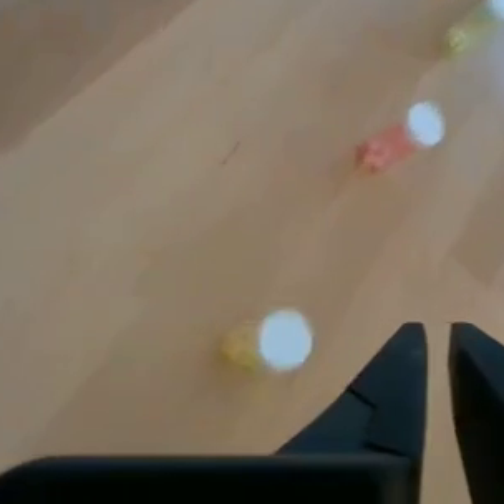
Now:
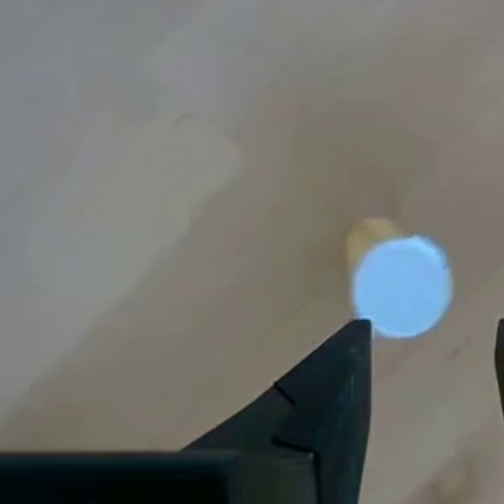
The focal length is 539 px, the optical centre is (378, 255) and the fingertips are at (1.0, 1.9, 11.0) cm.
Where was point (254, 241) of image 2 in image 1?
[158, 347]
